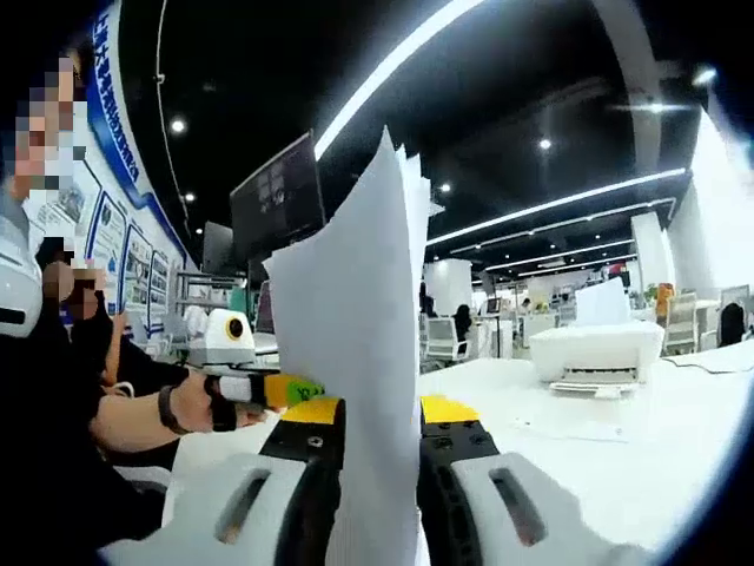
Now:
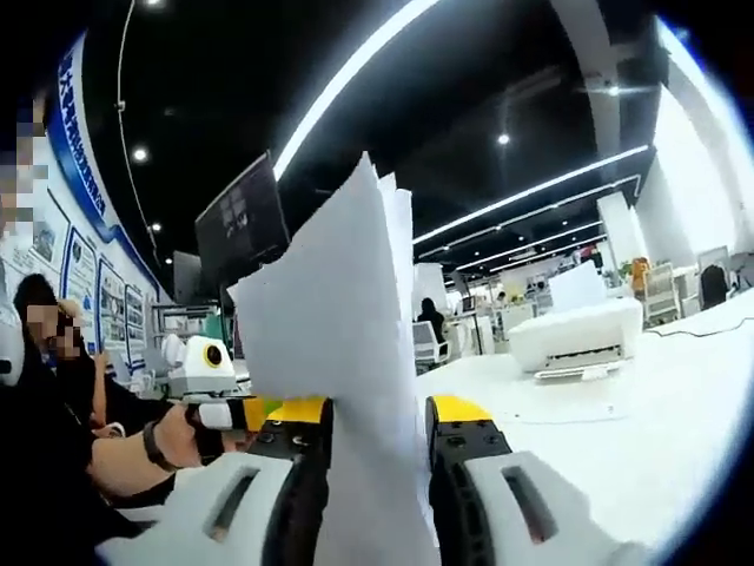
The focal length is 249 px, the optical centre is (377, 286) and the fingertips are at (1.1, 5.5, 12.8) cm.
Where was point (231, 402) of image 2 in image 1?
[252, 377]
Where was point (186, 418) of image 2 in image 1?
[205, 387]
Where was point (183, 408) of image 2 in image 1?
[202, 377]
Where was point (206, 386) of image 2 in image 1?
[225, 357]
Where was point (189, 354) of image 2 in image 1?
[211, 326]
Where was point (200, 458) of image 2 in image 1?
[213, 424]
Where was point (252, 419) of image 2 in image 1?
[272, 394]
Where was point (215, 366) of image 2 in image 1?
[235, 338]
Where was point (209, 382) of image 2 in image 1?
[228, 354]
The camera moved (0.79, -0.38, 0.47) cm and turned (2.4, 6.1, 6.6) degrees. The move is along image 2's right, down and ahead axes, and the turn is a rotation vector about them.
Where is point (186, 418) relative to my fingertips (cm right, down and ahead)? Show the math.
Match in image 1: (205, 387)
Lens distortion: too large to triangulate
Estimated depth ≈ 16.8 cm
Right of the camera ≈ -19.3 cm
Down from the camera ≈ 13.3 cm
Offset = (right, down, depth) − fingertips = (-19.3, 13.3, 16.8) − (1.1, 5.5, 12.8) = (-20.4, 7.8, 4.0) cm
Between the fingers? no
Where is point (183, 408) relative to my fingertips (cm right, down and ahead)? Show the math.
Match in image 1: (202, 377)
Lens distortion: too large to triangulate
Estimated depth ≈ 16.9 cm
Right of the camera ≈ -19.5 cm
Down from the camera ≈ 12.3 cm
Offset = (right, down, depth) − fingertips = (-19.5, 12.3, 16.9) − (1.1, 5.5, 12.8) = (-20.6, 6.8, 4.1) cm
Between the fingers? no
